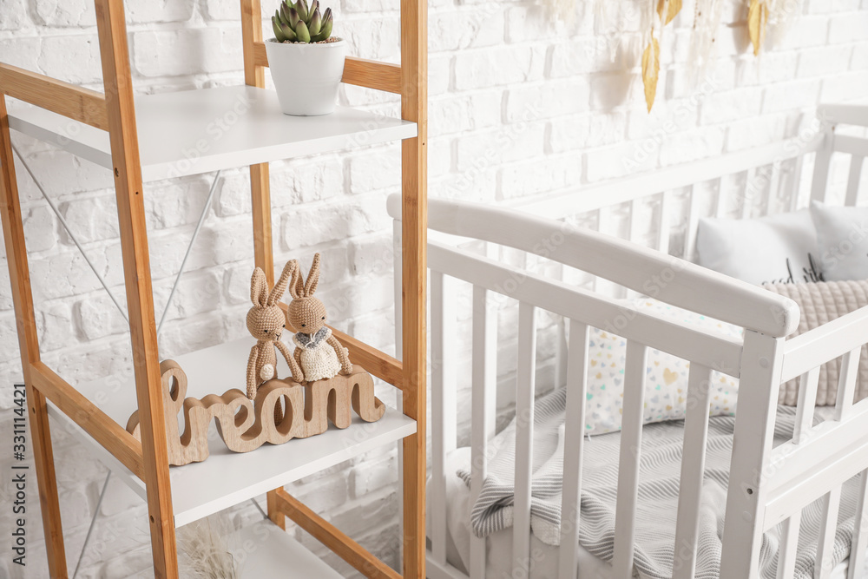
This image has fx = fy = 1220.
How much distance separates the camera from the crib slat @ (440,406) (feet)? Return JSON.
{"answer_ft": 6.3}
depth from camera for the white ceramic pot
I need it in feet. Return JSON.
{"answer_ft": 4.7}
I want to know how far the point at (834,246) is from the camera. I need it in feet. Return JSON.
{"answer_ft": 7.9}
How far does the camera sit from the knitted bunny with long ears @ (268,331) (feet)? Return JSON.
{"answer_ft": 4.9}
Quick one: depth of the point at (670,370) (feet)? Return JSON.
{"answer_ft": 6.7}
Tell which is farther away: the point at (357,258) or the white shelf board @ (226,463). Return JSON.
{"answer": "point at (357,258)"}
